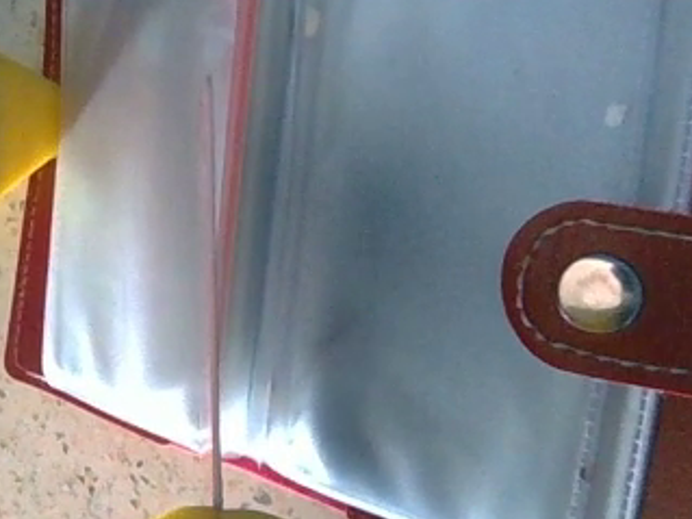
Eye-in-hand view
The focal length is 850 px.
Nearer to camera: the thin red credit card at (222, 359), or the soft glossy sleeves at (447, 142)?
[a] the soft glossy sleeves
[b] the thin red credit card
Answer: a
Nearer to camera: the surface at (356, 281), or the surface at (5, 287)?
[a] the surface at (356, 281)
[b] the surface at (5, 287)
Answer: a
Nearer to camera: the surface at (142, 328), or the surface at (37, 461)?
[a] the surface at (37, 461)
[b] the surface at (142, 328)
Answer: b
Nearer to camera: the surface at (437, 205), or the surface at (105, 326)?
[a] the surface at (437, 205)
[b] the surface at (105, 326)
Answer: a
